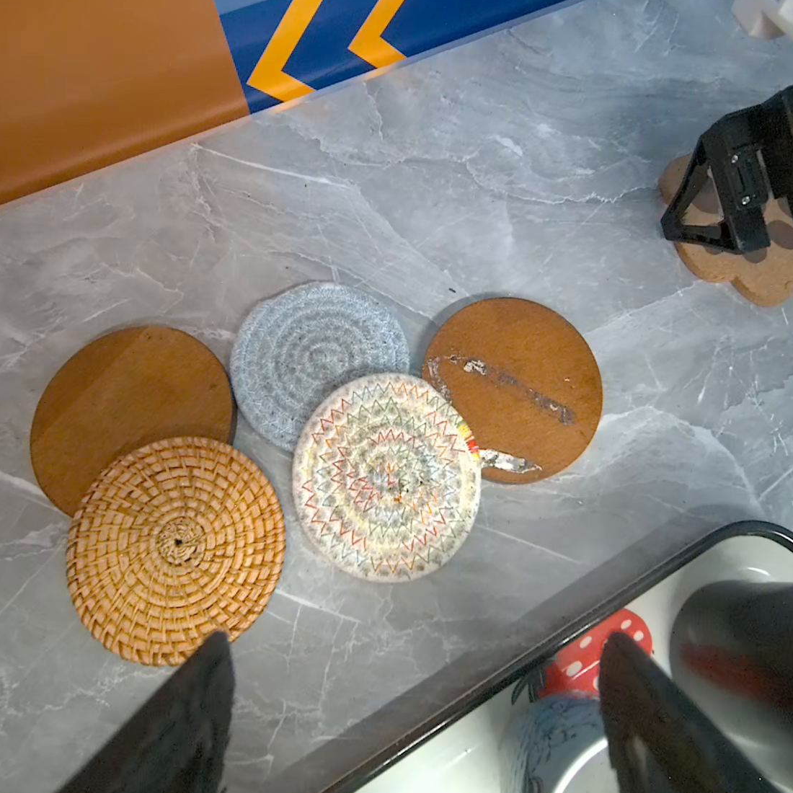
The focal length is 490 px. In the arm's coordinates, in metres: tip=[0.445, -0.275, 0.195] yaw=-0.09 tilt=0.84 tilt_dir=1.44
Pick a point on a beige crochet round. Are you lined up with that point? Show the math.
Beige crochet round: at (386, 478)
Where the gripper would land if lowered vertically: (398, 615)
Offset right in the image ≈ -0.008 m
Offset up in the image ≈ 0.068 m
Image right, in the arm's axes = (cos(yaw), sin(yaw)) = (cos(-0.09), sin(-0.09)) = (0.996, -0.090)
Image up, in the arm's axes = (-sin(yaw), cos(yaw)) = (0.090, 0.996)
Move = offset right · image right + offset up · image up = -0.008 · (0.996, -0.090) + 0.068 · (0.090, 0.996) = (-0.002, 0.068) m
Target = tip + move = (0.445, -0.275) + (-0.002, 0.068) = (0.443, -0.207) m
Distance to move = √((-0.002)² + 0.068²) = 0.068 m
Lined up (within 0.02 m)? 0.068 ≥ 0.02, so no
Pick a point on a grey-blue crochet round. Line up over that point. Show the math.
Grey-blue crochet round: at (314, 352)
Where the gripper would land if lowered vertically: (398, 615)
Offset right in the image ≈ -0.053 m
Offset up in the image ≈ 0.140 m
Image right, in the arm's axes = (cos(yaw), sin(yaw)) = (cos(-0.09), sin(-0.09)) = (0.996, -0.090)
Image up, in the arm's axes = (-sin(yaw), cos(yaw)) = (0.090, 0.996)
Move = offset right · image right + offset up · image up = -0.053 · (0.996, -0.090) + 0.140 · (0.090, 0.996) = (-0.040, 0.144) m
Target = tip + move = (0.445, -0.275) + (-0.040, 0.144) = (0.405, -0.131) m
Distance to move = √((-0.040)² + 0.144²) = 0.149 m
Lined up before moving (within 0.02 m)? 0.149 ≥ 0.02, so no
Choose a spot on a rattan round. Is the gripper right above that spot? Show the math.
Rattan round: at (175, 550)
Where the gripper would land if lowered vertically: (398, 615)
Offset right in the image ≈ -0.118 m
Offset up in the image ≈ 0.030 m
Image right, in the arm's axes = (cos(yaw), sin(yaw)) = (cos(-0.09), sin(-0.09)) = (0.996, -0.090)
Image up, in the arm's axes = (-sin(yaw), cos(yaw)) = (0.090, 0.996)
Move = offset right · image right + offset up · image up = -0.118 · (0.996, -0.090) + 0.030 · (0.090, 0.996) = (-0.115, 0.041) m
Target = tip + move = (0.445, -0.275) + (-0.115, 0.041) = (0.330, -0.234) m
Distance to move = √((-0.115)² + 0.041²) = 0.122 m
Lined up (within 0.02 m)? 0.122 ≥ 0.02, so no
